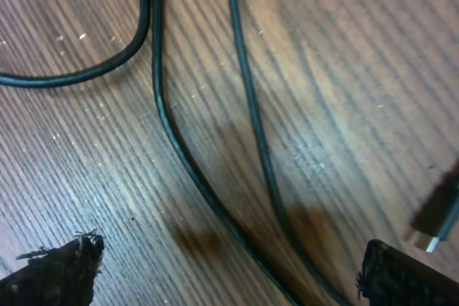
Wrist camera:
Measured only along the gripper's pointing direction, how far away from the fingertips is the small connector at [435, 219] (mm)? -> about 27 millimetres
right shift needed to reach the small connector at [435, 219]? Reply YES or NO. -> YES
